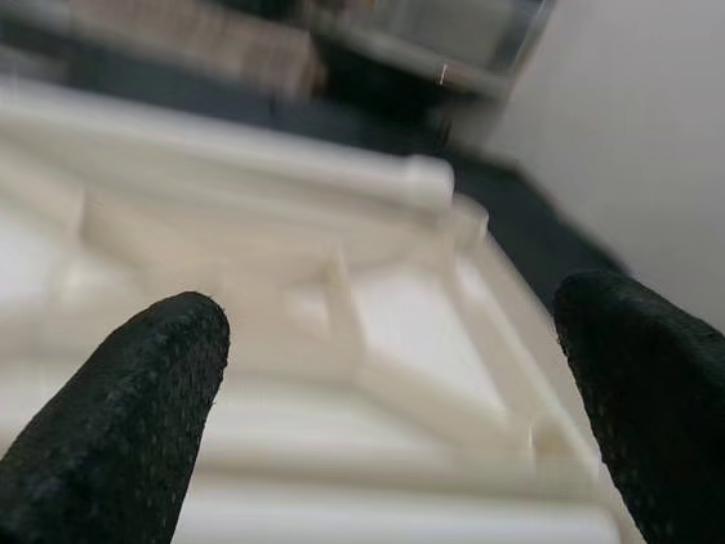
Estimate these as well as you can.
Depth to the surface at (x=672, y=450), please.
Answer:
7.0 centimeters
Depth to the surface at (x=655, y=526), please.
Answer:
7.3 centimeters
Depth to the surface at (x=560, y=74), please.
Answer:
84.6 centimeters
